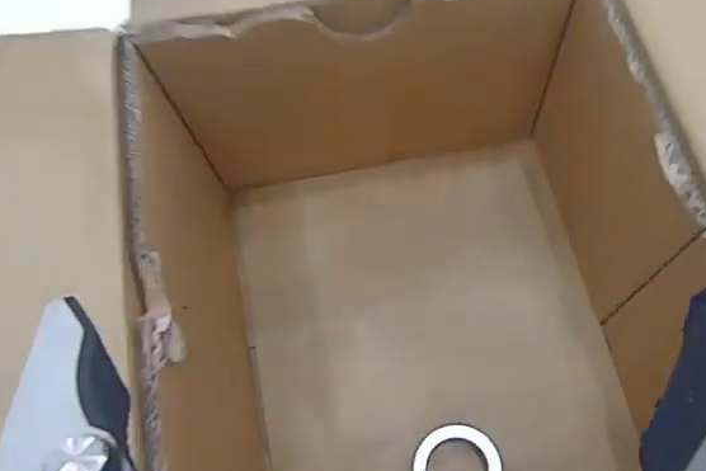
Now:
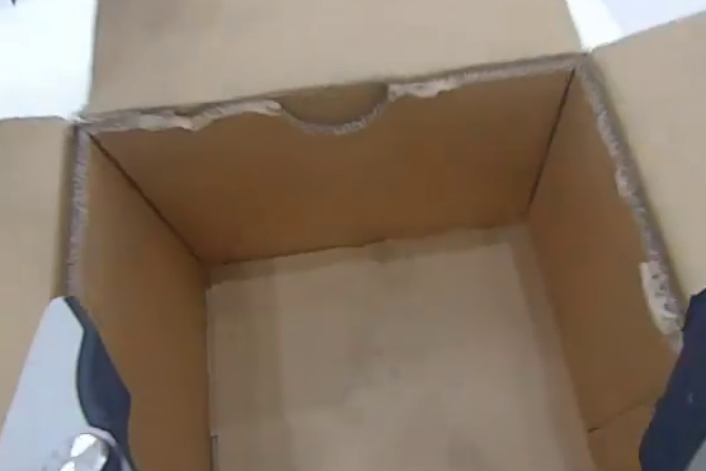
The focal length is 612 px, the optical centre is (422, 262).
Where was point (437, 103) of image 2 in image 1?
[458, 7]
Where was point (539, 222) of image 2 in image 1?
[546, 136]
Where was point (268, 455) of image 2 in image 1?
[304, 362]
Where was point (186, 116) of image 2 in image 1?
[224, 24]
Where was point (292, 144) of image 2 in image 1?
[321, 54]
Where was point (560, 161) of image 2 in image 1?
[569, 67]
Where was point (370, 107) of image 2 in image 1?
[395, 12]
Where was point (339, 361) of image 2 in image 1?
[365, 273]
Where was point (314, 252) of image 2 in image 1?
[333, 175]
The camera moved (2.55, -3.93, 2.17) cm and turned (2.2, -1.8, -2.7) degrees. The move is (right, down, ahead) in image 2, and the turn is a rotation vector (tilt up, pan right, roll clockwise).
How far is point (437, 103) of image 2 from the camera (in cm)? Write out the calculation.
Match in image 1: (458, 7)
Lens distortion: small
With the camera's turn undone = (458, 7) rotated by (-2.2, 1.8, 2.7) degrees = (488, 36)
Disparity in y = 36 − 103 = -67 px
Pixels from centre = 36 − 262 = -226 px
Depth = (focal length × move down − pixels from centre × move ahead) / disparity = (612 × (-3.93) − (-226) × 2.17) / (-67) = (-2405.16 − (-490.42)) / (-67) = -1914.74 / (-67) = 28.6 cm
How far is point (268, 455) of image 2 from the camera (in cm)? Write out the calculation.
Match in image 1: (304, 362)
Lens distortion: small
With the camera's turn undone = (304, 362) rotated by (-2.2, 1.8, 2.7) degrees = (318, 380)
Disparity in y = 380 − 455 = -75 px
Pixels from centre = 380 − 262 = 118 px
Depth = (focal length × move down − pixels from centre × move ahead) / disparity = (612 × (-3.93) − 118 × 2.17) / (-75) = (-2405.16 − 256.06) / (-75) = -2661.22 / (-75) = 35.5 cm
